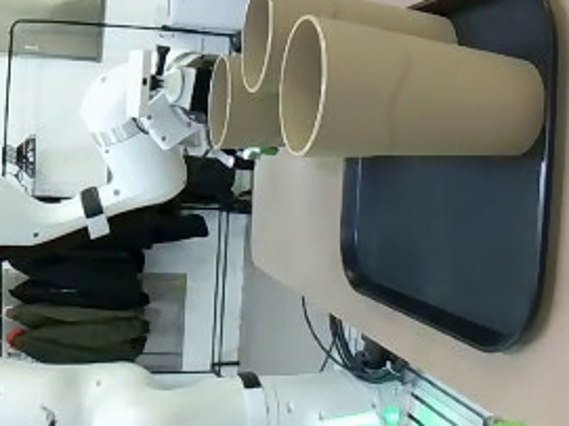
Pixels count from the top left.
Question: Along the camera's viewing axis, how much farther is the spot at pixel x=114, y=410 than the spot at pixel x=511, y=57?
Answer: About 0.427m

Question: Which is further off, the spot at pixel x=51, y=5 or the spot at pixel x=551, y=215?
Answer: The spot at pixel x=51, y=5

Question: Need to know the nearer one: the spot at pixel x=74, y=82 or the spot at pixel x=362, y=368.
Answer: The spot at pixel x=362, y=368

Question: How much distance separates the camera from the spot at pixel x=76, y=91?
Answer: About 4.109m

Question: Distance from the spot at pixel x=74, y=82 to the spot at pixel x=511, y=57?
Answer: About 3.898m

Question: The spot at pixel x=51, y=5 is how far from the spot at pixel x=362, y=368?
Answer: About 3.574m

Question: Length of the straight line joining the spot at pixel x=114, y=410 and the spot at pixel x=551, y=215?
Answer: About 0.632m

